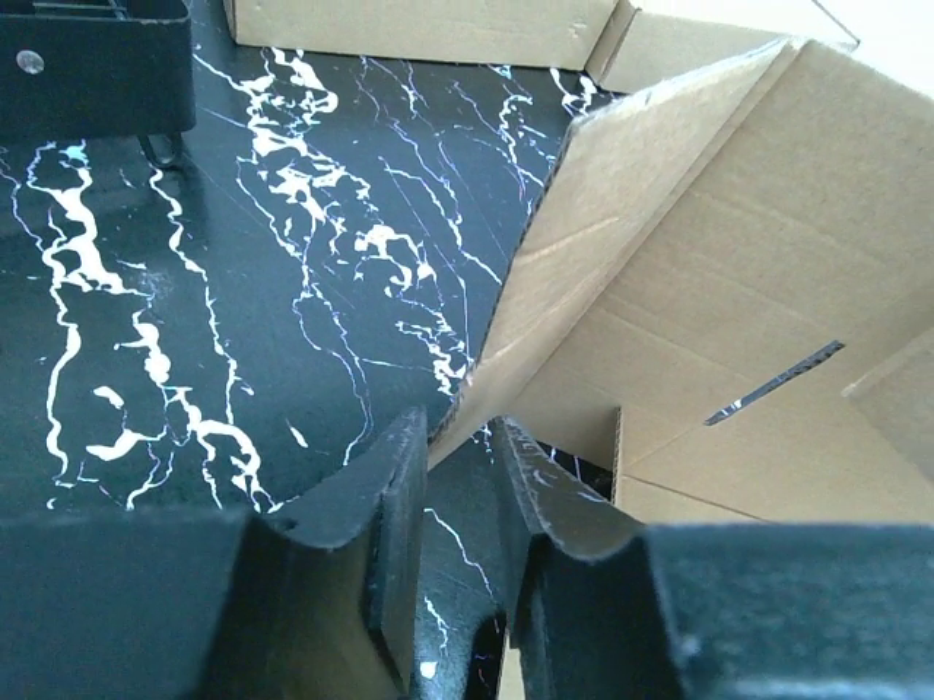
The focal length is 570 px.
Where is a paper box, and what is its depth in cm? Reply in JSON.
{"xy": [517, 32], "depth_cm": 39.9}
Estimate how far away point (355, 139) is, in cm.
32.5
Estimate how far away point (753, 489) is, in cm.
23.2
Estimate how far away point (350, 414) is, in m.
0.23
